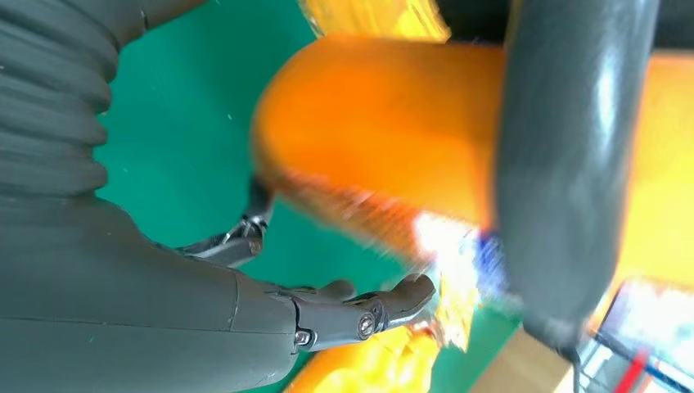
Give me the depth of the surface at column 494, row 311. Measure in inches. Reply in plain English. Close to 24.2 inches.
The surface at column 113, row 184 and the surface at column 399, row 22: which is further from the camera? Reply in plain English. Looks like the surface at column 399, row 22.
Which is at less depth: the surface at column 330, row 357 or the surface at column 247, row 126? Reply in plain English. The surface at column 247, row 126 is closest.
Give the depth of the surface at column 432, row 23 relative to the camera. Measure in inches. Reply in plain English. The surface at column 432, row 23 sits about 11.5 inches away.
